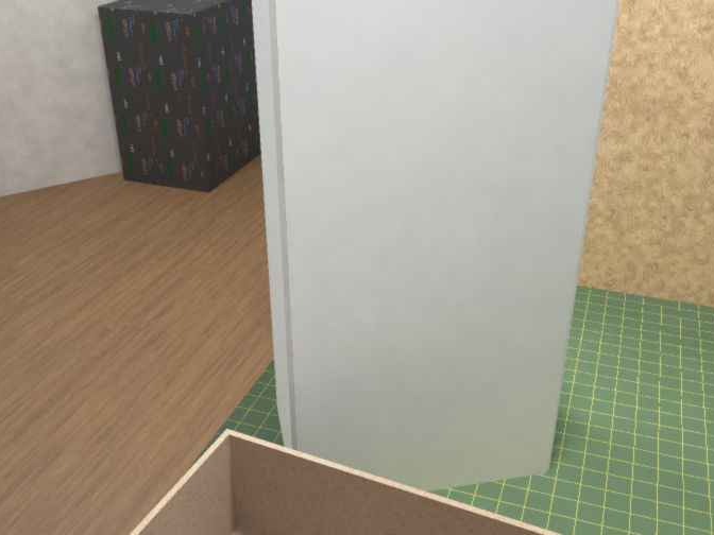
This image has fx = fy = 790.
Looking at this photo, what's the depth of point <551, 430>, in cm?
=> 82.6 centimetres
Determine the additional camera distance of point <37, 345> over point <466, 36>. [cm]
=> 167.8 centimetres
How far does the camera sit from point <494, 529>, in cm?
=> 64.4 centimetres
Find the real distance, not the image one, between point <466, 36> and point <341, 449>. [cm]
=> 41.0 centimetres
How far do you reckon point <437, 406> is from point <494, 529>, in cm?
=> 15.9 centimetres
What's the camera's distance to point <437, 406>, in cm?
=> 77.9 centimetres
Point <330, 486> — depth, in cm?
=> 70.5 centimetres
